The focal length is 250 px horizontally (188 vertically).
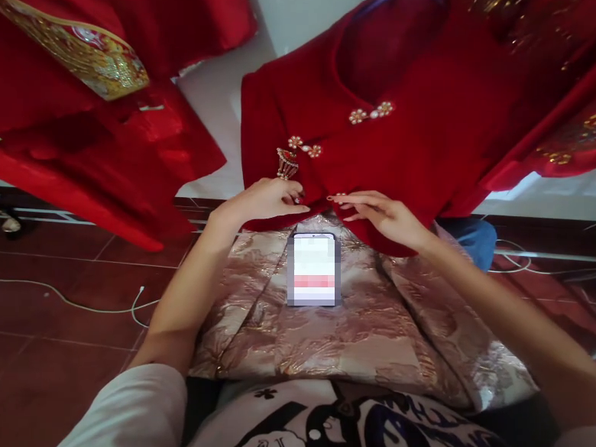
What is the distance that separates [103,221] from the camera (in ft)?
2.020

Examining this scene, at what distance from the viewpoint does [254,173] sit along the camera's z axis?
0.491 metres

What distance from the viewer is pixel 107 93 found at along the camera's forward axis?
41.3 centimetres

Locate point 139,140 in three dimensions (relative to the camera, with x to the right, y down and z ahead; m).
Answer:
(-0.396, -0.274, 0.657)

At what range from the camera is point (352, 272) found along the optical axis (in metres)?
0.416

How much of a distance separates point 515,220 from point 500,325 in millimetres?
1157

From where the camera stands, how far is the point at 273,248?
445mm

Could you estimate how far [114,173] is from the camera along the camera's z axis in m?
0.629

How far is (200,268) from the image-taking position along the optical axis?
30.0cm

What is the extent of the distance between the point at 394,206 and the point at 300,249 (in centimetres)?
47.5

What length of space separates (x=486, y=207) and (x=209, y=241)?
45.01 inches

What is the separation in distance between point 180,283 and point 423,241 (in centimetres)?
30.3

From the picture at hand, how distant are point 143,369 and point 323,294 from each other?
0.247 metres

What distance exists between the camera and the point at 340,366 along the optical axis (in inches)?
9.57

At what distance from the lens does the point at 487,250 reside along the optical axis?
19.31 inches

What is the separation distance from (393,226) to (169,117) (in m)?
0.692

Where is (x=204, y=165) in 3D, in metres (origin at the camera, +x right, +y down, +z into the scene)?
(-0.312, -0.253, 0.859)

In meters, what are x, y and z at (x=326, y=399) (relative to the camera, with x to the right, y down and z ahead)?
(0.025, 0.203, 0.207)
